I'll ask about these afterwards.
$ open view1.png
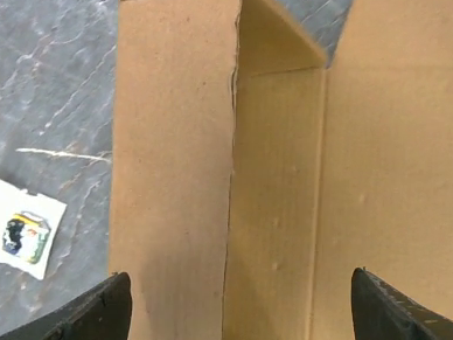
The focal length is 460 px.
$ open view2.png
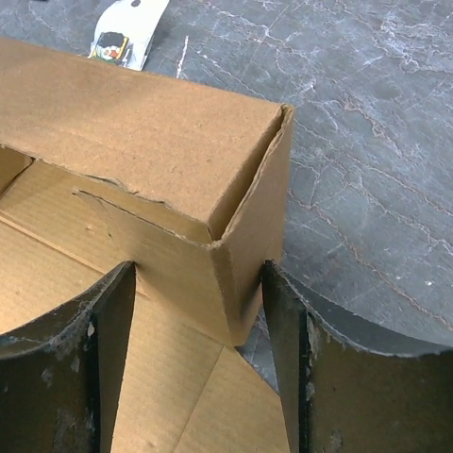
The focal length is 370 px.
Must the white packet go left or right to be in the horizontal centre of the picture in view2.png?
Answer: right
